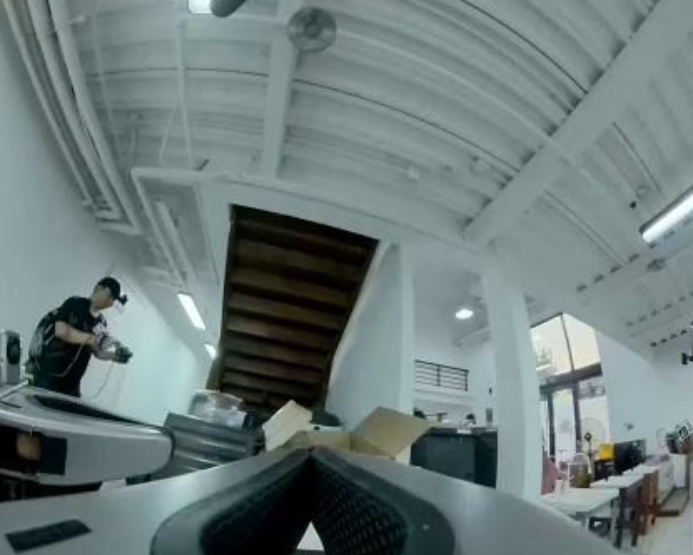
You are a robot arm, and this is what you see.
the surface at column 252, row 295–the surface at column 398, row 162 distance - 170.3 cm
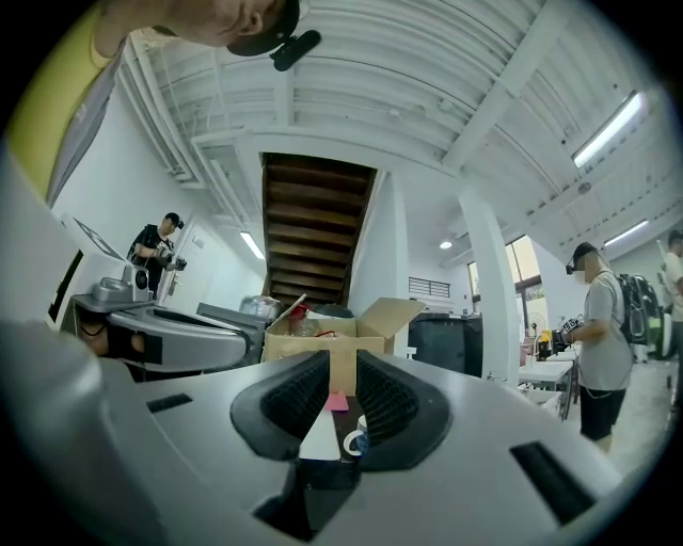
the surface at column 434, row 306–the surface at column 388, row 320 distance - 683.0 cm
